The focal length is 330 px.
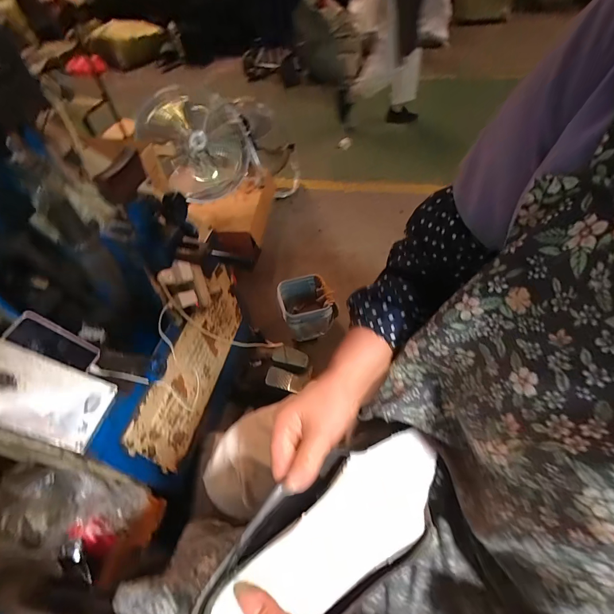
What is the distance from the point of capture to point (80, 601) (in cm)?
54.7

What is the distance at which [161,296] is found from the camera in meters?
0.796

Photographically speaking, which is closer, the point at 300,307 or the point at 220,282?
the point at 220,282

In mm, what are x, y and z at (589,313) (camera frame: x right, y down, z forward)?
(164, 4, 193)

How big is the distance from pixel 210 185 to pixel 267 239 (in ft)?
1.398

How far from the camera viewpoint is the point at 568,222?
0.201 meters

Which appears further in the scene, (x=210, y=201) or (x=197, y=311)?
(x=210, y=201)

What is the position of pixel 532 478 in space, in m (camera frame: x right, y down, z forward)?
(0.154, 0.117, 0.225)

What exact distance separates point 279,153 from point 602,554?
2330mm

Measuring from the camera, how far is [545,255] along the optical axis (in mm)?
214

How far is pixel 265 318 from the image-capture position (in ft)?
5.597

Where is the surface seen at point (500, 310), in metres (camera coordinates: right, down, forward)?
(0.144, 0.002, 0.246)

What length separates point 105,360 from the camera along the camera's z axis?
76.8 cm

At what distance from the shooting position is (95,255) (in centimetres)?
65.8

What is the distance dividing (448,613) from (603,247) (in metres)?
0.345

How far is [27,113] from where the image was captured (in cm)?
63.4

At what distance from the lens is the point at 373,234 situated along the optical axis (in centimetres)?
194.8

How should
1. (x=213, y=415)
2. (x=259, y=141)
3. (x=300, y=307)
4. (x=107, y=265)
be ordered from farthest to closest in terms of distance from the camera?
(x=259, y=141)
(x=300, y=307)
(x=213, y=415)
(x=107, y=265)

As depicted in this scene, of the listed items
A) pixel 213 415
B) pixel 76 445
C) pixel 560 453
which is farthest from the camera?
pixel 213 415

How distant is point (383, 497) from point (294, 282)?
1.212 metres

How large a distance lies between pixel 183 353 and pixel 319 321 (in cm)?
66.3

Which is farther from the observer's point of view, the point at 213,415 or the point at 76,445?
the point at 213,415

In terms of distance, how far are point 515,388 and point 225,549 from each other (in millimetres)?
356
